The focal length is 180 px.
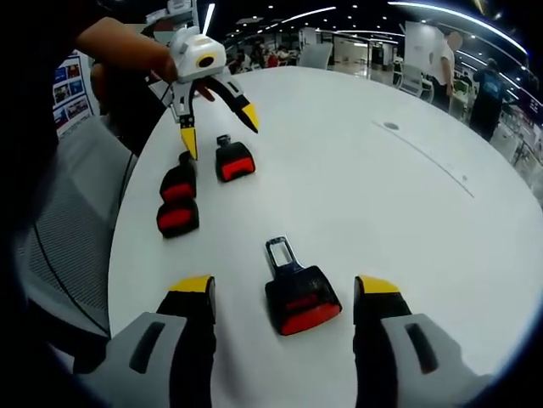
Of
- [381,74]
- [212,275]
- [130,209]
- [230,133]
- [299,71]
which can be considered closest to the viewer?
[212,275]

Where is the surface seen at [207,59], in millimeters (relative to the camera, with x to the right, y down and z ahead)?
(-97, -198, 179)

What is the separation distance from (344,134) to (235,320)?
0.36 meters

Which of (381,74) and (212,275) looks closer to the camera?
(212,275)

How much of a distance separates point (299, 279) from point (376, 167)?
219mm

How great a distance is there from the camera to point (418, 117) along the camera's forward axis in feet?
1.43

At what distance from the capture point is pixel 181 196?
0.709 ft

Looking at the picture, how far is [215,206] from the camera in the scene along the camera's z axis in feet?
0.73

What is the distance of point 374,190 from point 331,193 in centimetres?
6.3

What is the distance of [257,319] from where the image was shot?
127 millimetres

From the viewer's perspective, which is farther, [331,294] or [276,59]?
[276,59]

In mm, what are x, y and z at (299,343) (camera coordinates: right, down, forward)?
(18, 114, 109)

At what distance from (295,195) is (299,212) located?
0.03 meters

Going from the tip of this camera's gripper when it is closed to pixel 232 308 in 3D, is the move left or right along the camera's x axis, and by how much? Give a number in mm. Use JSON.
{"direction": "left", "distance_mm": 43}

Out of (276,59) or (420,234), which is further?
(276,59)

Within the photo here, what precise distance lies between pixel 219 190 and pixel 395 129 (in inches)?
16.73

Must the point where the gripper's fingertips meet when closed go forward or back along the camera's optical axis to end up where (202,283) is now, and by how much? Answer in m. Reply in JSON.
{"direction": "back", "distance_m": 0.032}

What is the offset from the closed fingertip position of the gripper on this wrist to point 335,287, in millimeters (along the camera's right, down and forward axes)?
(48, 15, 15)

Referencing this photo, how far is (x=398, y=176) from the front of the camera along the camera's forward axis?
233mm

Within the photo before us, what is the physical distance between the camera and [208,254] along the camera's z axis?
17.5 centimetres

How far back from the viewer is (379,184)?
0.22 metres

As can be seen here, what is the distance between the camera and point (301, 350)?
0.10 metres

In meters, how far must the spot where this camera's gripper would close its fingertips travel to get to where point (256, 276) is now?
0.04

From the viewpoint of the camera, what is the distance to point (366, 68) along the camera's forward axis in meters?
3.86

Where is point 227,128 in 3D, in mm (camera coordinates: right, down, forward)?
(-120, -176, 403)

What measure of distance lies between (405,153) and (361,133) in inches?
4.16

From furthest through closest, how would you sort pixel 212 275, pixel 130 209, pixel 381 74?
pixel 381 74
pixel 130 209
pixel 212 275
